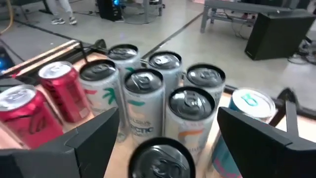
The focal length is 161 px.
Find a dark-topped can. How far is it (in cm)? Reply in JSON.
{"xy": [160, 159], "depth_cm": 13.3}
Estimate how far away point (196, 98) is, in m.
0.19
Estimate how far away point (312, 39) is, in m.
2.38
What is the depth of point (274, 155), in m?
0.06
